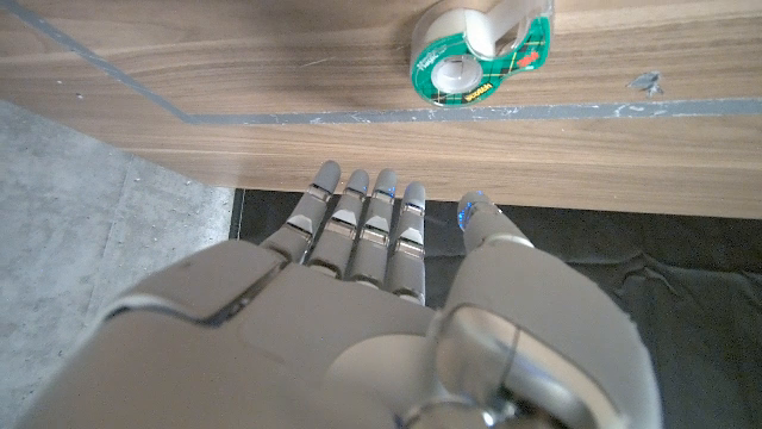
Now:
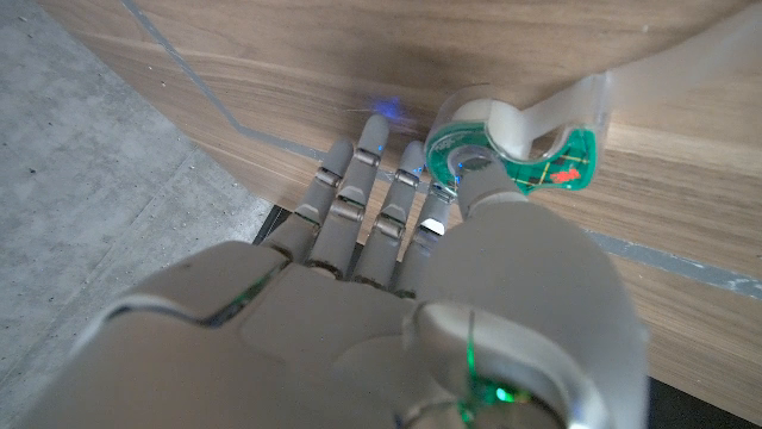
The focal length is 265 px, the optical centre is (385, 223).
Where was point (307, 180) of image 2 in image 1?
[271, 150]
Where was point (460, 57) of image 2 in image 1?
out of view
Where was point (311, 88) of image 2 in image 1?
[265, 54]
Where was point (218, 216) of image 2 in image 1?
[184, 219]
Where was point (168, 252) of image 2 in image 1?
[151, 270]
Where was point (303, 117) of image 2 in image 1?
[259, 85]
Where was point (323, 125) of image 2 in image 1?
[282, 87]
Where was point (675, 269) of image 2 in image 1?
[583, 115]
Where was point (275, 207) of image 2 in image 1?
[237, 191]
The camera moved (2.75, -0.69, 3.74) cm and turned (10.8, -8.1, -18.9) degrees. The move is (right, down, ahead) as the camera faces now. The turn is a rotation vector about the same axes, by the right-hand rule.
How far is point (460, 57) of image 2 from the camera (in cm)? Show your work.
Match in image 1: out of view, so can't triangulate
Depth ≈ 11.3 cm
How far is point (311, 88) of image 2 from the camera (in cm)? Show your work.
Match in image 1: (265, 54)
Lens distortion: small, but non-square pixels can throw off triangulation
Depth ≈ 18.0 cm
